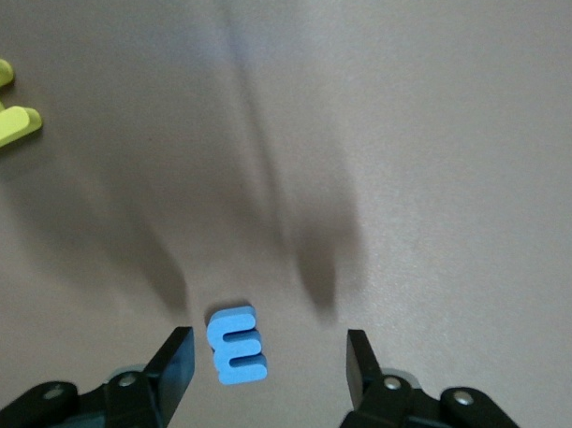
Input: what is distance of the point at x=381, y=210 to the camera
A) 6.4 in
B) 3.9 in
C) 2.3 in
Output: A
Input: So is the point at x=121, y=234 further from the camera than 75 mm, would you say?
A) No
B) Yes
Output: B
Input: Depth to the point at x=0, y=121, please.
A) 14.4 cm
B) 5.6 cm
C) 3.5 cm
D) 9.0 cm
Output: A
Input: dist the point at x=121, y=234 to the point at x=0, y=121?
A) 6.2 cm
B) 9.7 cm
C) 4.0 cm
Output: A
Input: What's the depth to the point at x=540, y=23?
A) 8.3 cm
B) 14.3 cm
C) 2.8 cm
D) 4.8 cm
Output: B
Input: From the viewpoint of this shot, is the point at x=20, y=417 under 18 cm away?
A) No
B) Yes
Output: B
